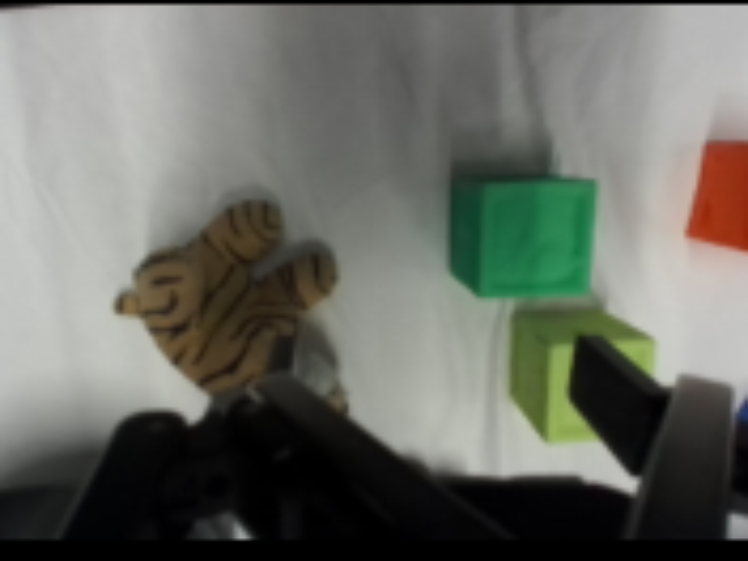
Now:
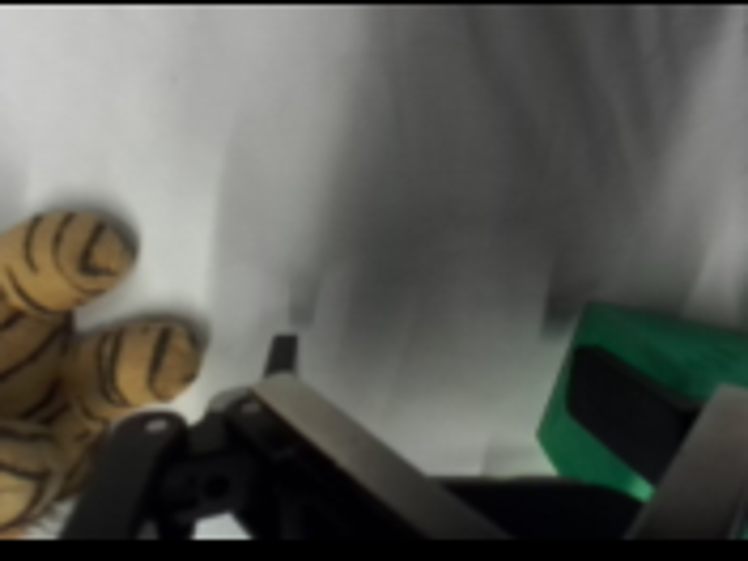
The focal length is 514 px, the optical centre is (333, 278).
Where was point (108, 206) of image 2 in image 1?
[261, 194]
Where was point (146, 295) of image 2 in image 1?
[293, 242]
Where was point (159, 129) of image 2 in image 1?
[282, 141]
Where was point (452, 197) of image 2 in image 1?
[456, 134]
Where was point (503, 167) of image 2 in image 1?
[480, 109]
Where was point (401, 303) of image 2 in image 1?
[444, 205]
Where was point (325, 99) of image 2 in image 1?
[371, 98]
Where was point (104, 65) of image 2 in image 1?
[244, 113]
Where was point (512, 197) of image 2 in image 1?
[490, 124]
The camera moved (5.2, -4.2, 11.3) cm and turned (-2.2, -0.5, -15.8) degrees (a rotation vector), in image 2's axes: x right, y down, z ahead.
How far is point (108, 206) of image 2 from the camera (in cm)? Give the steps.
Match in image 1: (261, 194)
Lens distortion: small
Corrected for the turn = (261, 194) rotated by (2.2, 0.5, 15.8) degrees = (293, 158)
Shift in x = 293 − 108 = 185 px
Pixels from centre = 293 − 333 = -40 px
Depth = (focal length × move right − pixels from centre × move ahead) ÷ shift = (514 × 5.2 − (-40) × 11.3) ÷ 185 = (2672.8 − (-452)) ÷ 185 = 3124.8 ÷ 185 = 16.9 cm
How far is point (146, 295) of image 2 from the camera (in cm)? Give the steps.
Match in image 1: (293, 242)
Lens distortion: small
Corrected for the turn = (293, 242) rotated by (2.2, 0.5, 15.8) degrees = (311, 213)
Shift in x = 311 − 146 = 165 px
Pixels from centre = 311 − 333 = -22 px
Depth = (focal length × move right − pixels from centre × move ahead) ÷ shift = (514 × 5.2 − (-22) × 11.3) ÷ 165 = (2672.8 − (-248.6)) ÷ 165 = 2921.4 ÷ 165 = 17.7 cm
